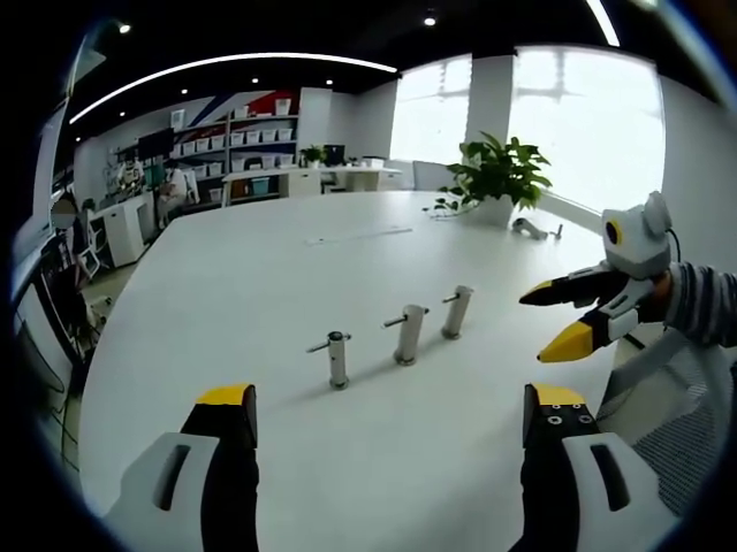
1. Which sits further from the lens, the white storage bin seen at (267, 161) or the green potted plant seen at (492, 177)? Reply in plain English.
The white storage bin.
